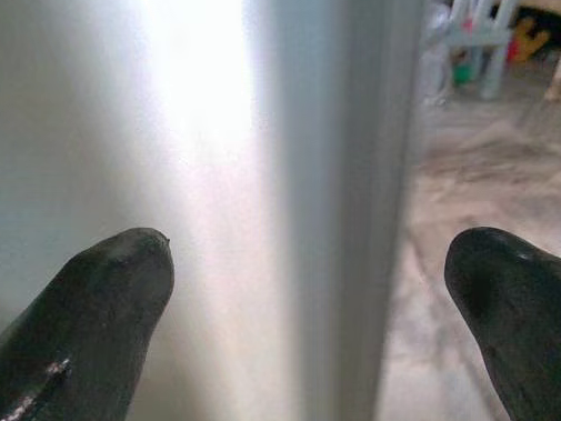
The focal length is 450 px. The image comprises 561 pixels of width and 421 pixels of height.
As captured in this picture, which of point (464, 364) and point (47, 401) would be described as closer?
point (47, 401)

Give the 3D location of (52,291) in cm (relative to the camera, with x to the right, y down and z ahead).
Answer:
(-3.5, 1.3, 6.9)

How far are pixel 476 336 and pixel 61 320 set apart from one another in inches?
3.11

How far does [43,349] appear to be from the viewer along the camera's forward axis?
0.060 meters

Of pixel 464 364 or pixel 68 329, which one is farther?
pixel 464 364

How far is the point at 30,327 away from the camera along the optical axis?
63 millimetres

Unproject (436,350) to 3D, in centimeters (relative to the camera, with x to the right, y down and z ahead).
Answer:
(32.4, 29.2, 92.9)

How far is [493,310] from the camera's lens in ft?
0.280

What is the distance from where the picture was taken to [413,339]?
3.101 feet

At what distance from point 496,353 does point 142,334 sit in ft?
0.221

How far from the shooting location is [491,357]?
3.39 inches

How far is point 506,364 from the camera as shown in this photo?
3.20 inches

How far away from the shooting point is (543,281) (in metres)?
0.073

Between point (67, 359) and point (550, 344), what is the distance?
0.235ft

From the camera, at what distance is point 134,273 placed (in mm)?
82

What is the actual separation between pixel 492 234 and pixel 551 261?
16mm

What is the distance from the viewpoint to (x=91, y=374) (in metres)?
0.065

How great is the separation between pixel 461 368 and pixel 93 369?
976 millimetres

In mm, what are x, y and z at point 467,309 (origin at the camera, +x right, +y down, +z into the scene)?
(40, 21, 95)

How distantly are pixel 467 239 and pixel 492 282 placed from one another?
0.014 metres
